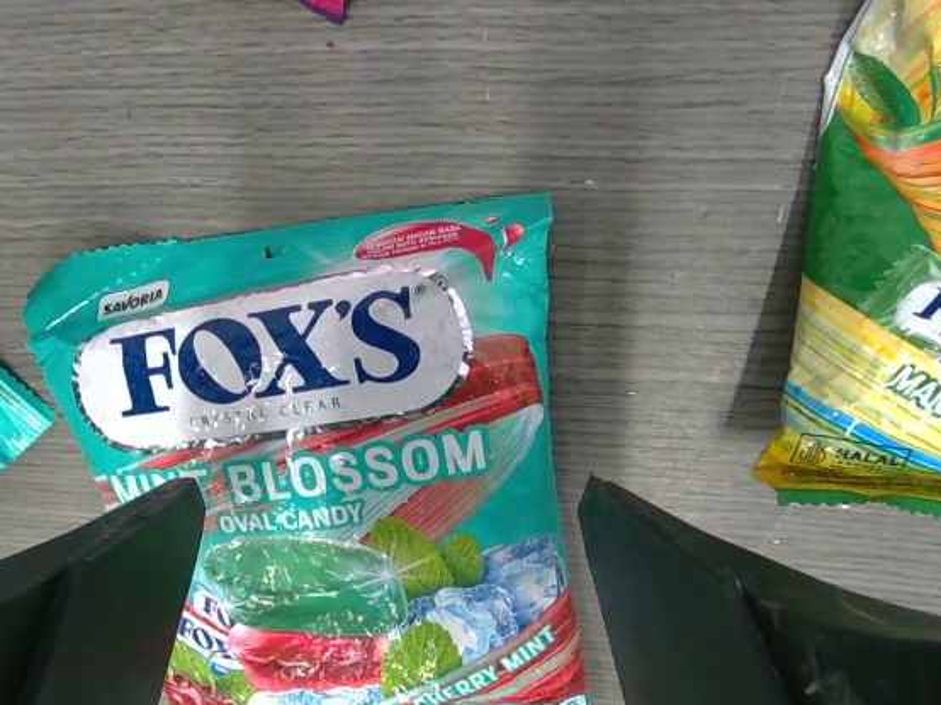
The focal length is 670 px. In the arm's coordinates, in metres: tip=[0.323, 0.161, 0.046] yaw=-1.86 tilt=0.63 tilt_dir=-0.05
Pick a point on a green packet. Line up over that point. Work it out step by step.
Green packet: at (884, 289)
Where the gripper would land: (391, 489)
Gap right in the picture: about 0.100 m
Gap up in the picture: about 0.046 m
Picture right, in the arm's axes = (cos(yaw), sin(yaw)) = (cos(-1.86), sin(-1.86)) = (-0.285, -0.958)
Picture up, in the arm's axes = (-sin(yaw), cos(yaw)) = (0.958, -0.285)
Move = gap right * picture right + gap up * picture up = 0.100 * (-0.285, -0.958) + 0.046 * (0.958, -0.285) = (0.016, -0.109) m
Goal = tip + move = (0.323, 0.161) + (0.016, -0.109) = (0.339, 0.052) m
Length of the move = sqrt(0.016^2 + (-0.109)^2) = 0.110 m
Lined up to begin with (within 0.02 m)? 0.110 >= 0.02, so no
